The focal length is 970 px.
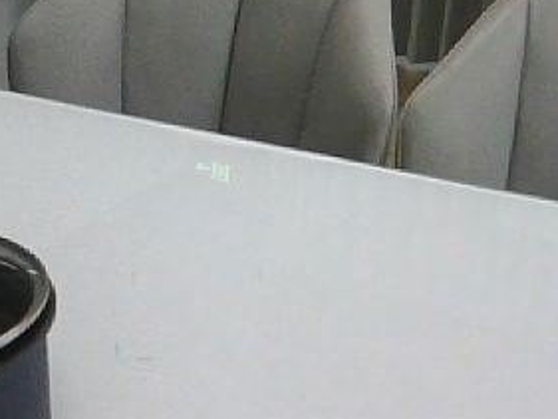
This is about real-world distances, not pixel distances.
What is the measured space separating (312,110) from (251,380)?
633mm

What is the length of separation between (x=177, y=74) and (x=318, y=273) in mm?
603

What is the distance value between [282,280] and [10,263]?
0.240 m

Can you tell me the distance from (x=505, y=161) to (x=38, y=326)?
2.515 ft

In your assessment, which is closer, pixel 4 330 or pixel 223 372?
pixel 4 330

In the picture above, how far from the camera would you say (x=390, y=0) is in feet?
3.792

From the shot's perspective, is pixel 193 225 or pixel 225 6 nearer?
pixel 193 225

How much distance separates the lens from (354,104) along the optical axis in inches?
43.40

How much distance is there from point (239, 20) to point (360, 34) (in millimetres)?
190

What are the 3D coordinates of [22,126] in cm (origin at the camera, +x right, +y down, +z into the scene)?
(-24.0, -7.7, 96.5)

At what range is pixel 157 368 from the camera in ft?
1.906

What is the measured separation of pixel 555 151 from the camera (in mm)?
1102

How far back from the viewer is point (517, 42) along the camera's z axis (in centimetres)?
109.5

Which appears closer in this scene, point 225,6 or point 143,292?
point 143,292

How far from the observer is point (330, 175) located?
35.18 inches

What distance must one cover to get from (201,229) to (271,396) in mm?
238

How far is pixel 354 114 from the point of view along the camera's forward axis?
3.616ft

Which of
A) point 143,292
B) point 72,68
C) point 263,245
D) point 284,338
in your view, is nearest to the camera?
point 284,338

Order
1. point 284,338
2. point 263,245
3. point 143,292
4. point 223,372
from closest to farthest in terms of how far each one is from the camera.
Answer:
1. point 223,372
2. point 284,338
3. point 143,292
4. point 263,245

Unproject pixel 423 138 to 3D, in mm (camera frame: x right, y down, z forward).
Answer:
(160, -79, 1072)

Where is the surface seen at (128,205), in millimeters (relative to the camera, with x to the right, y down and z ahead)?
(-122, -2, 810)

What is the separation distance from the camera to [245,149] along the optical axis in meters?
0.941

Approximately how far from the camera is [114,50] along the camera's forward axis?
1246 mm
